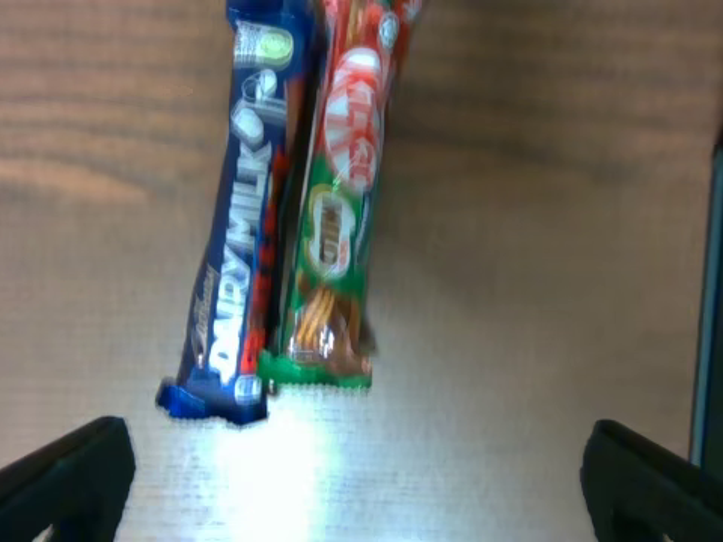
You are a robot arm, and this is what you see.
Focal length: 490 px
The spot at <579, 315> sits 0.181 meters from the camera.
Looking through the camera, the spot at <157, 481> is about 0.186 meters away.
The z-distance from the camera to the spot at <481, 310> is 0.181 meters.
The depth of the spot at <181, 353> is 0.182 meters.
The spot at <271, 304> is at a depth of 0.163 meters.
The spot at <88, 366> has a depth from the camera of 0.183 meters.
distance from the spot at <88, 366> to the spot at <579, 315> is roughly 0.185 meters
